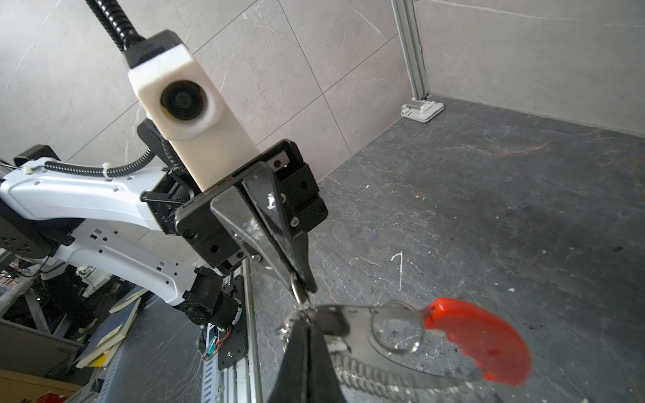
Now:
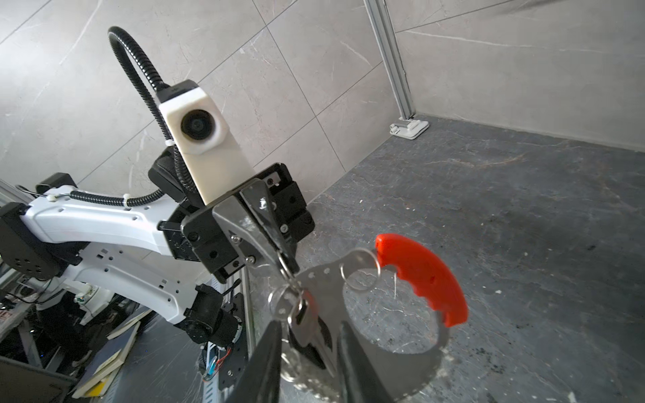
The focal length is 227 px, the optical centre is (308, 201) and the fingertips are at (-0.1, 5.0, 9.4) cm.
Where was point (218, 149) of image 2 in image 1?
[213, 131]
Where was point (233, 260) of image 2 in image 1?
[236, 252]
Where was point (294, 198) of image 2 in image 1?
[305, 184]
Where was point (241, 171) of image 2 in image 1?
[243, 152]
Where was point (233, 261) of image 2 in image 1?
[236, 253]
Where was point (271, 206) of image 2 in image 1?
[280, 198]
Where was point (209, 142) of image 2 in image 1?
[200, 124]
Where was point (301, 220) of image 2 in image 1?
[313, 209]
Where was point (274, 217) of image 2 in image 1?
[284, 214]
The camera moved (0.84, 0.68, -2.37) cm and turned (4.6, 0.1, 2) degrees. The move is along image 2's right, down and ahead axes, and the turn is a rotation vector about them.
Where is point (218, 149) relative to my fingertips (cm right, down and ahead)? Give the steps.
In image 1: (213, 131)
Lens distortion: small
Without the rotation = (213, 131) rotated by (-4.6, -0.1, -2) degrees = (212, 154)
Disparity in x = 212 - 218 = -6 px, too small to triangulate
Estimated depth ~ 16.9 cm
Right of the camera ~ -6.7 cm
Down from the camera ~ -3.6 cm
Offset = (right, down, depth) - fingertips = (-6.7, -3.6, 16.9) - (-0.1, 5.0, 9.4) = (-6.6, -8.6, 7.5) cm
If I closed now, would that point be between the fingertips? no
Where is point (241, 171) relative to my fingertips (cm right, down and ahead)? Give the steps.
In image 1: (243, 152)
Lens distortion: small
Without the rotation = (243, 152) rotated by (-4.6, -0.1, -2) degrees = (242, 173)
Disparity in y = 173 - 171 = 2 px, too small to triangulate
Estimated depth ~ 19.1 cm
Right of the camera = (x - centre x) * depth / focal length = (241 - 308) * 19.1 / 227 = -5.6 cm
Down from the camera = (y - centre y) * depth / focal length = (171 - 201) * 19.1 / 227 = -2.5 cm
Offset = (right, down, depth) - fingertips = (-5.6, -2.5, 19.1) - (-0.1, 5.0, 9.4) = (-5.5, -7.5, 9.7) cm
If I closed now, would that point be between the fingertips? no
